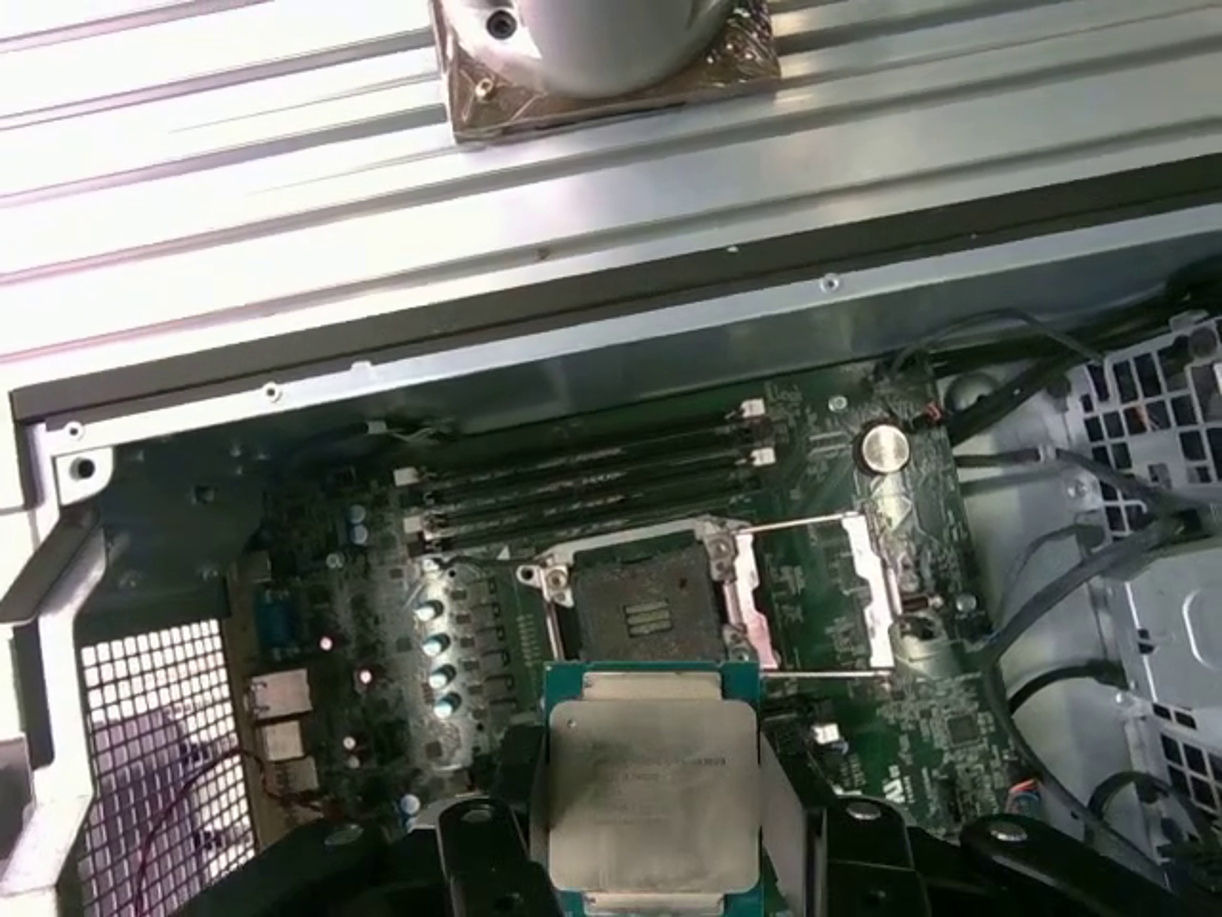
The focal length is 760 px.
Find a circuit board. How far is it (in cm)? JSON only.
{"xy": [426, 629], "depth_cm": 32.4}
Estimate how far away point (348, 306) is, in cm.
36.1
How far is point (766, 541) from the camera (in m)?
0.325
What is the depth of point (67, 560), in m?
0.196
